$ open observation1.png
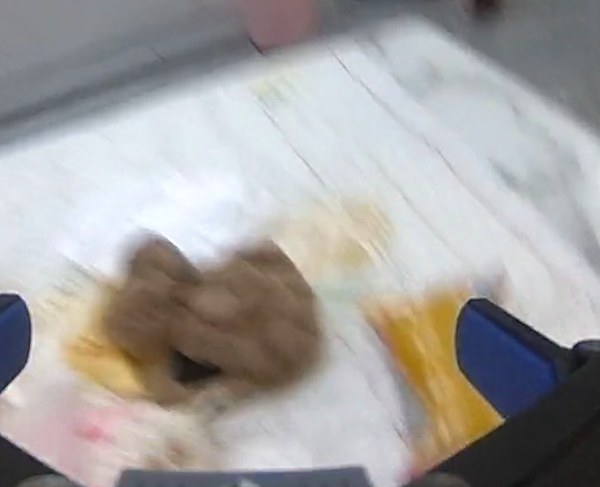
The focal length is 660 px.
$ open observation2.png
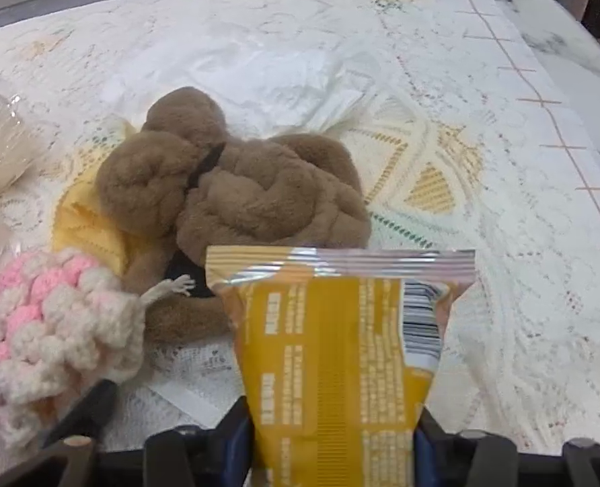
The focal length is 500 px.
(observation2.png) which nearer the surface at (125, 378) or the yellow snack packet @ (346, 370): the yellow snack packet @ (346, 370)
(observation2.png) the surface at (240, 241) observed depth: 200 millimeters
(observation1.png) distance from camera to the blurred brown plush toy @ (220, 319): 364 millimeters
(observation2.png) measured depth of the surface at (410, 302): 132 millimeters
